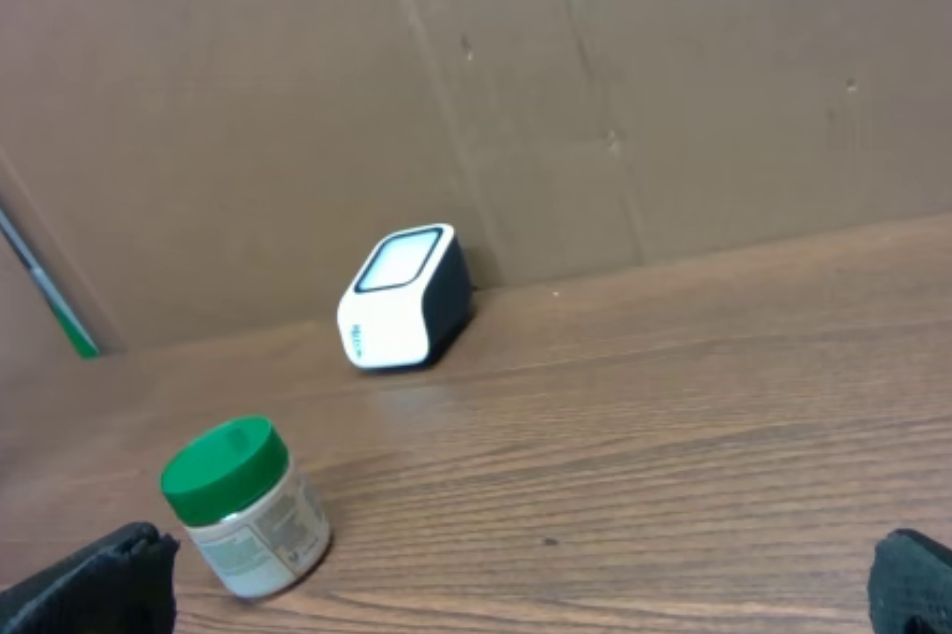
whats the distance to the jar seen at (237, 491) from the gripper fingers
Roughly 32.2 cm.
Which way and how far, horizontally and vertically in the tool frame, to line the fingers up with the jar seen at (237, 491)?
Left 16.1 cm / down 17.0 cm.
